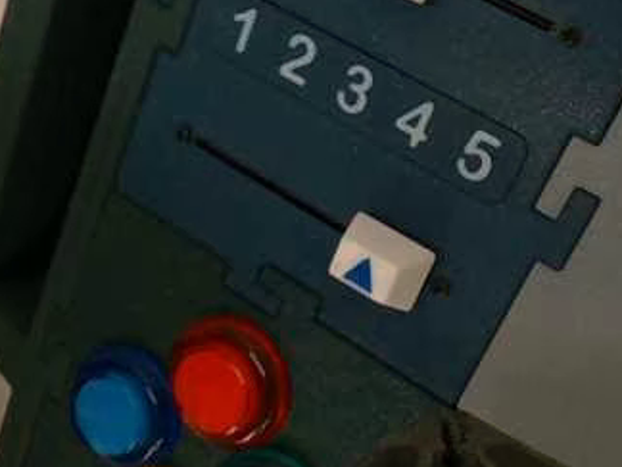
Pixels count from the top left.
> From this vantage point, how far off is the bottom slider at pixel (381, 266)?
Roughly 16.3 cm.
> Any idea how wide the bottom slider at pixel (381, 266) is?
Approximately 2.0 cm.
